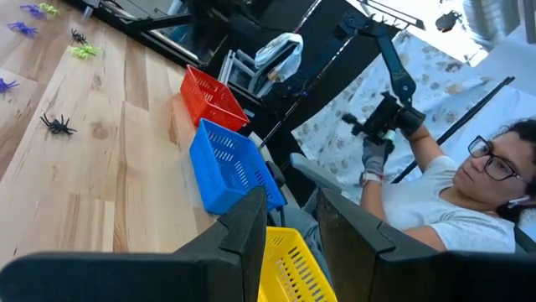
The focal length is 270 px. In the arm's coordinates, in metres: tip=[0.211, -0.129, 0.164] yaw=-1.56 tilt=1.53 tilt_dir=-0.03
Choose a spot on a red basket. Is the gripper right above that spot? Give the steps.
Red basket: pixel (224, 114)
Spot straight below the gripper: below the picture
Offset right in the picture ~ -0.031 m
Offset up in the picture ~ 0.423 m
Picture right, in the arm's axes = (cos(yaw), sin(yaw)) = (cos(-1.56), sin(-1.56)) = (0.011, -1.000)
Picture up, in the arm's axes = (-sin(yaw), cos(yaw)) = (1.000, 0.011)
Move = offset right * picture right + offset up * picture up = -0.031 * (0.011, -1.000) + 0.423 * (1.000, 0.011) = (0.423, 0.036) m
Goal = tip + move = (0.211, -0.129) + (0.423, 0.036) = (0.634, -0.093) m
Length of the move = sqrt(0.423**2 + 0.036**2) = 0.425 m
Lined up (within 0.02 m)? 0.425 >= 0.02, so no
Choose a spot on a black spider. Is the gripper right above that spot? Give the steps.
Black spider: pixel (56, 127)
Spot straight below the gripper: below the picture
Offset right in the picture ~ -0.177 m
Offset up in the picture ~ 0.194 m
Picture right, in the arm's axes = (cos(yaw), sin(yaw)) = (cos(-1.56), sin(-1.56)) = (0.011, -1.000)
Picture up, in the arm's axes = (-sin(yaw), cos(yaw)) = (1.000, 0.011)
Move = offset right * picture right + offset up * picture up = -0.177 * (0.011, -1.000) + 0.194 * (1.000, 0.011) = (0.192, 0.179) m
Goal = tip + move = (0.211, -0.129) + (0.192, 0.179) = (0.403, 0.050) m
Length of the move = sqrt(0.192**2 + 0.179**2) = 0.262 m
Lined up (within 0.02 m)? 0.262 >= 0.02, so no
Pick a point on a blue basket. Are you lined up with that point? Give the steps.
Blue basket: pixel (231, 171)
Spot straight below the gripper: below the picture
Offset right in the picture ~ 0.035 m
Offset up in the picture ~ 0.334 m
Picture right, in the arm's axes = (cos(yaw), sin(yaw)) = (cos(-1.56), sin(-1.56)) = (0.011, -1.000)
Picture up, in the arm's axes = (-sin(yaw), cos(yaw)) = (1.000, 0.011)
Move = offset right * picture right + offset up * picture up = 0.035 * (0.011, -1.000) + 0.334 * (1.000, 0.011) = (0.334, -0.031) m
Goal = tip + move = (0.211, -0.129) + (0.334, -0.031) = (0.545, -0.160) m
Length of the move = sqrt(0.334**2 + (-0.031)**2) = 0.335 m
Lined up (within 0.02 m)? 0.335 >= 0.02, so no
